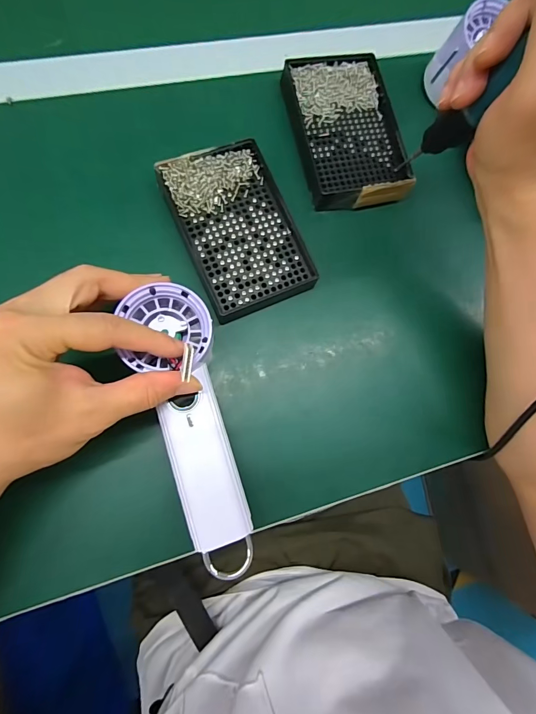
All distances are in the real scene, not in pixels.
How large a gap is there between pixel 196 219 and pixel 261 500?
0.750 feet

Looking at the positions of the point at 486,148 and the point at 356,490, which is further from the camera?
the point at 356,490

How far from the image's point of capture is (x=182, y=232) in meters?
0.295

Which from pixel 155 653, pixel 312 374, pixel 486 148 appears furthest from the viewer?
pixel 155 653

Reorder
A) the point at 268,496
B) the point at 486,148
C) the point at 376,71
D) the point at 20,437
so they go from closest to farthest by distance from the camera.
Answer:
the point at 20,437, the point at 486,148, the point at 268,496, the point at 376,71

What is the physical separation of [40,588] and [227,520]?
0.142 metres

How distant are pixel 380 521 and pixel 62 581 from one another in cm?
32.0

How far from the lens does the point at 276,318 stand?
0.302m

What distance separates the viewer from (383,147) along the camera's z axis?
333 millimetres

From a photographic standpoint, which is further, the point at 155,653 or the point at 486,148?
the point at 155,653

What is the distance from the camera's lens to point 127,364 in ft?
0.746

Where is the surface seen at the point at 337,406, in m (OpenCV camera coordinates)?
(0.058, 0.041, 0.303)

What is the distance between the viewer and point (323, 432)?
0.294m

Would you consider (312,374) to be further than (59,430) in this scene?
Yes

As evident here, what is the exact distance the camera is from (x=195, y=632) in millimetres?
356

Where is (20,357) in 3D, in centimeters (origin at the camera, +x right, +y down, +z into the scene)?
(-11.9, 0.0, 17.4)

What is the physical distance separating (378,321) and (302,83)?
0.742 feet

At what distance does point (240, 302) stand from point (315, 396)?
98 millimetres

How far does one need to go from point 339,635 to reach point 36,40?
56.30 inches

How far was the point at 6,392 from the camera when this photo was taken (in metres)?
0.174

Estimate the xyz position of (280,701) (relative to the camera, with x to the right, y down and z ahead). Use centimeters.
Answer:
(0.9, 24.9, 26.1)

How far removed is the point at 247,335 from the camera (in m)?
0.298

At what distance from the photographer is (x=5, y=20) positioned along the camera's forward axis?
91.6 cm
